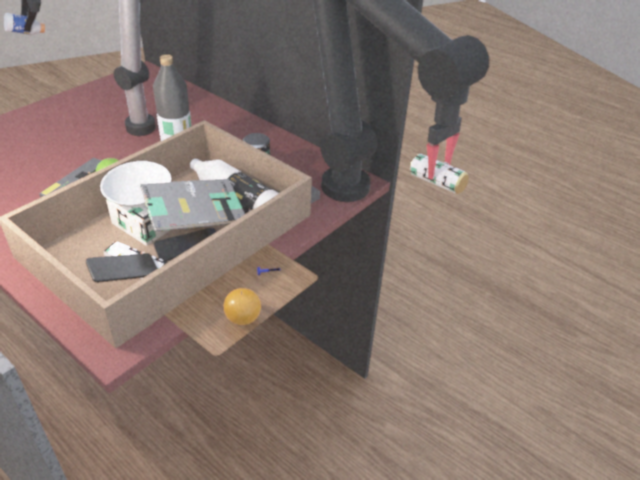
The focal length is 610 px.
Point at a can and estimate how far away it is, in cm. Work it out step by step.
Position in the image: (441, 174)
Endpoints: (411, 162), (466, 184)
Size in the image = √((466 - 411)² + (184 - 162)²) = 59 px
Physical size ≈ 14.0 cm
Distance from the camera = focal length · physical size / size in the image = 610 · 14.0 / 59 = 144.7 cm
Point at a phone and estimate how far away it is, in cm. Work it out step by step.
Position in the image: (120, 267)
Endpoints: (89, 270), (156, 265)
Size in the image = √((156 - 89)² + (270 - 265)²) = 67 px
Physical size ≈ 14.2 cm
Distance from the camera = focal length · physical size / size in the image = 610 · 14.2 / 67 = 129.3 cm
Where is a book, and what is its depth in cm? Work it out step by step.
Position in the image: (191, 203)
Endpoints: (147, 207), (237, 199)
Size in the image = √((237 - 147)² + (207 - 199)²) = 90 px
Physical size ≈ 21.6 cm
Distance from the camera = focal length · physical size / size in the image = 610 · 21.6 / 90 = 146.4 cm
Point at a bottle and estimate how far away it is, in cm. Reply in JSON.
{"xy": [19, 24], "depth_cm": 188.5}
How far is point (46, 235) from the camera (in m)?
1.46
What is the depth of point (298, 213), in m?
1.55
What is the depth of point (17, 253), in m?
1.40
